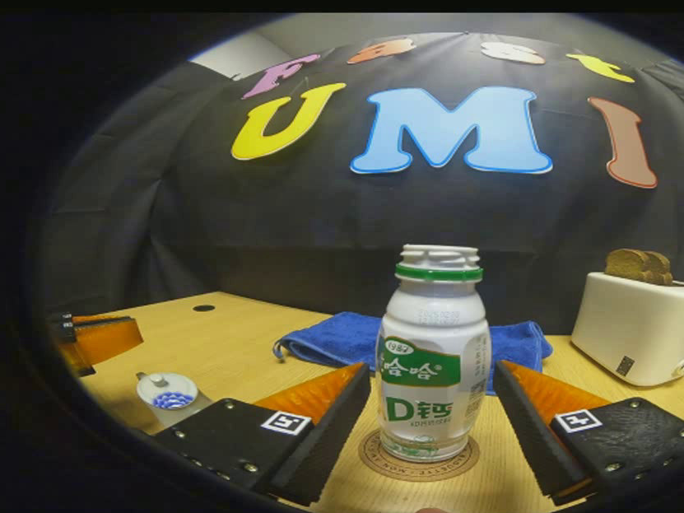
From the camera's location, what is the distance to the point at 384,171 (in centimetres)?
45.0

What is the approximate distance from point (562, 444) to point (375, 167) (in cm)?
50.5

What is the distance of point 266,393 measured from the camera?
9.01 inches

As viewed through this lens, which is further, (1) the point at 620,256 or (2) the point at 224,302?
(2) the point at 224,302

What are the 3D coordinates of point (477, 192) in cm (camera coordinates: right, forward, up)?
(22.2, 37.0, 13.4)

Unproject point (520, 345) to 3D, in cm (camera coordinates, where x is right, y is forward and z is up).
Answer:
(23.4, 25.0, -13.4)

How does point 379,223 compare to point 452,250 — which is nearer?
point 452,250

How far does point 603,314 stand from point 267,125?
0.856m

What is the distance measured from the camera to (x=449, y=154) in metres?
0.385

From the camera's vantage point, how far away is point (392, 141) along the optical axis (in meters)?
0.435

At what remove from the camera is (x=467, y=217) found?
384mm

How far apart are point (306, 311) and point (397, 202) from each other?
0.338 metres

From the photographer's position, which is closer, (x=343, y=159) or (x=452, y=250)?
(x=452, y=250)

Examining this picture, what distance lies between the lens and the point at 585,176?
257 mm

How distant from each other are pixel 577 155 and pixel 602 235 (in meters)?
0.186

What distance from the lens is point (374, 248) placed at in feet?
1.559

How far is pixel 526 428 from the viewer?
0.054m
